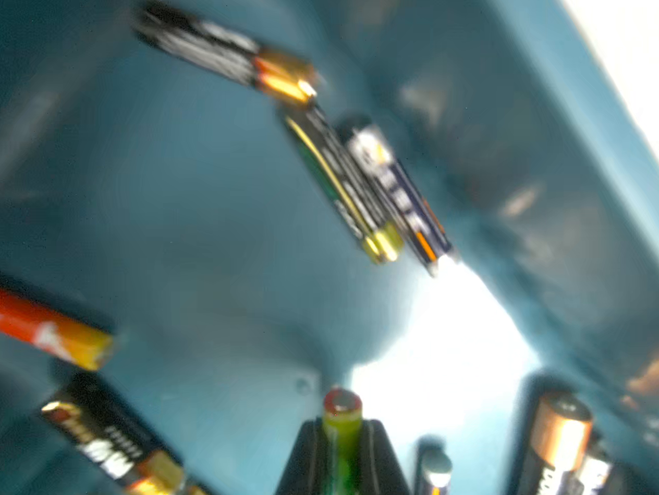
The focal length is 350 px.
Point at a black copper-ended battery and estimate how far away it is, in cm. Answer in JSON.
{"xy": [83, 410], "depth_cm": 11.1}
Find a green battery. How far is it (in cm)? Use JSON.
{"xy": [344, 408], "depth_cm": 8.3}
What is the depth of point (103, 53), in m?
0.093
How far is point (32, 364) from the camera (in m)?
0.114
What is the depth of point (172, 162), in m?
0.099
